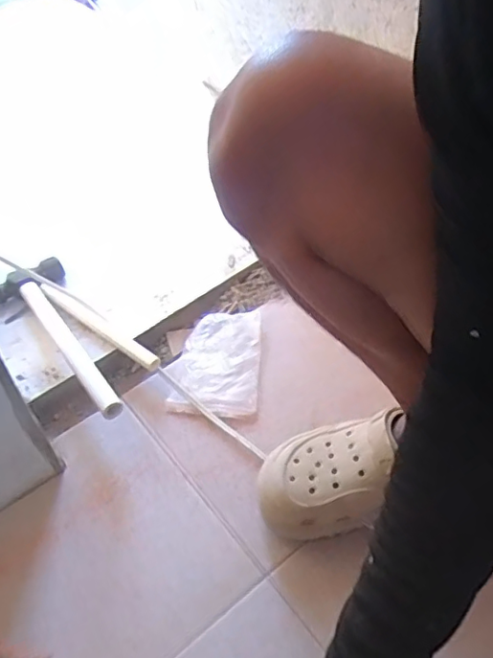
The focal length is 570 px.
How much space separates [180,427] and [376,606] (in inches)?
14.36

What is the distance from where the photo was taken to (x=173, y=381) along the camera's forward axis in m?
0.734

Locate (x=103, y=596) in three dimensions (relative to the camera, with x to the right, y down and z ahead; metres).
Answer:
(-0.146, 0.273, 0.586)

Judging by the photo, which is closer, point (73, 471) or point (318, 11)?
point (73, 471)

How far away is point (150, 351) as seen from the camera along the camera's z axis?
0.725m

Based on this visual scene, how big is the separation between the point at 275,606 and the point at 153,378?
0.305 metres

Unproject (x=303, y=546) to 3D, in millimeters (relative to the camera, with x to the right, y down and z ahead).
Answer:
(60, 227, 603)

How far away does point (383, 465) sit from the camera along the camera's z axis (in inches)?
22.16

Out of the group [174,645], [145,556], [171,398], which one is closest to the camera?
[174,645]

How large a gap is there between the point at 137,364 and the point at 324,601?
35.8cm

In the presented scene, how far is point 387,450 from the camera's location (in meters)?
0.567

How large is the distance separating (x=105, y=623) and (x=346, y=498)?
0.268 m

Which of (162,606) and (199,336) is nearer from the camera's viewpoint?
(162,606)

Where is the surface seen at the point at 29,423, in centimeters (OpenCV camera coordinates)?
(-22.7, 9.9, 59.2)

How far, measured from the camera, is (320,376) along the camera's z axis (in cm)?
73.3

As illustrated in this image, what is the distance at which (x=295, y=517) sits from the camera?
1.876 ft

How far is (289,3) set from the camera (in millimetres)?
802

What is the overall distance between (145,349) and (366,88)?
47.6cm

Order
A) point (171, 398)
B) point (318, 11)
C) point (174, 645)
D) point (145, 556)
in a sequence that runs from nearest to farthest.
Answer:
point (174, 645) < point (145, 556) < point (171, 398) < point (318, 11)

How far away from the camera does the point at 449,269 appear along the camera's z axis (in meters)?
0.330

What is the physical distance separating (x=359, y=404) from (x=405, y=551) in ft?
1.147

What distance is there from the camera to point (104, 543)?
621mm

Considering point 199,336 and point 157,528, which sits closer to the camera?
point 157,528
